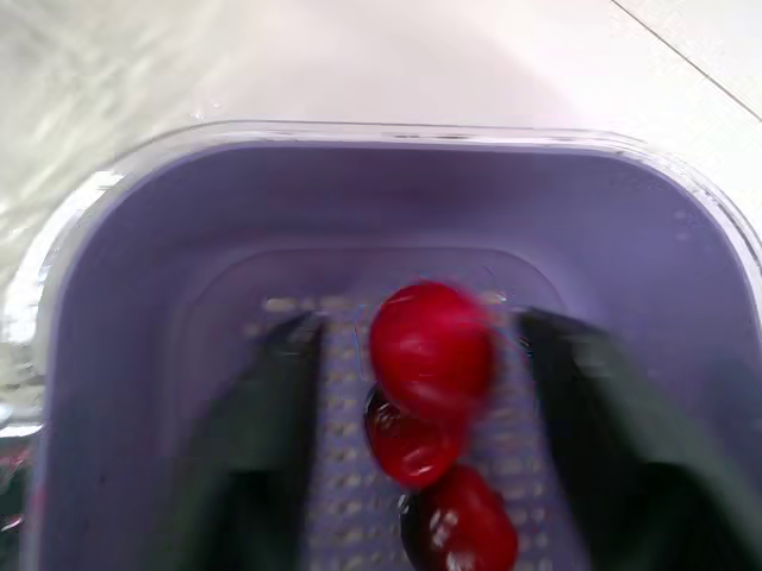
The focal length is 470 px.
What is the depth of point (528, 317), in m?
0.095
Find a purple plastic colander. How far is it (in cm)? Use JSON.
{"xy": [670, 249], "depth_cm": 12.1}
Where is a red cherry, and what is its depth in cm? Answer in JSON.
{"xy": [432, 347], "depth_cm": 9.0}
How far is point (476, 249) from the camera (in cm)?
15.3
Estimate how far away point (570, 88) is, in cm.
19.3
